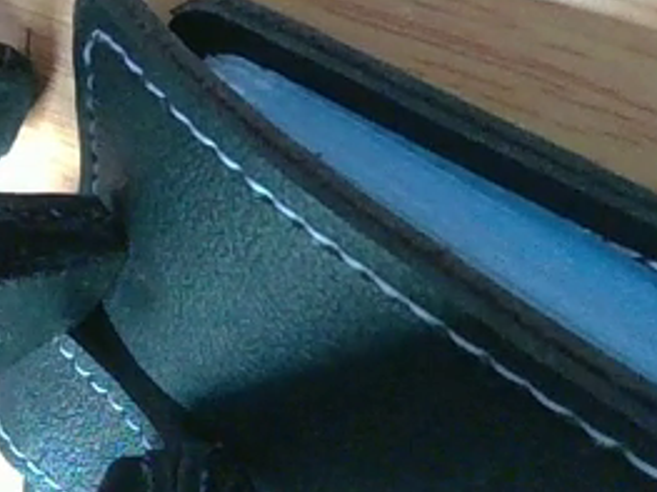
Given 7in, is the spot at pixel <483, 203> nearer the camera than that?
Yes.
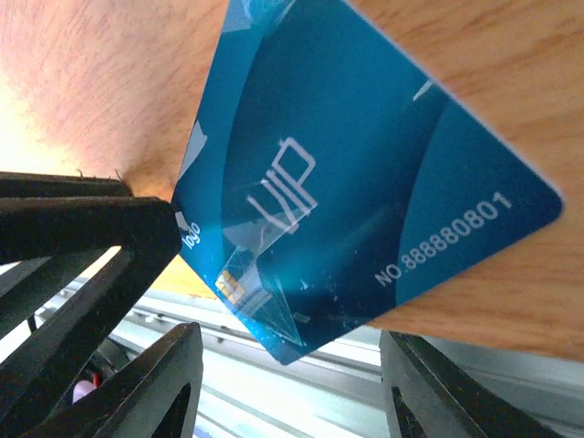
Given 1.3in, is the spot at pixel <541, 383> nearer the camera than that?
No.
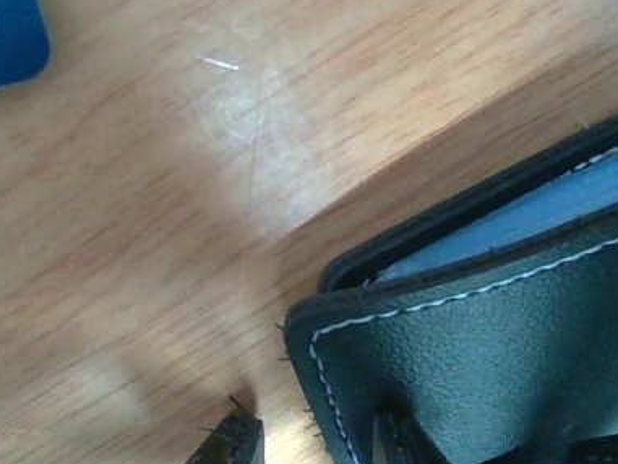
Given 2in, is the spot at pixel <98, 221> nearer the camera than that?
No.
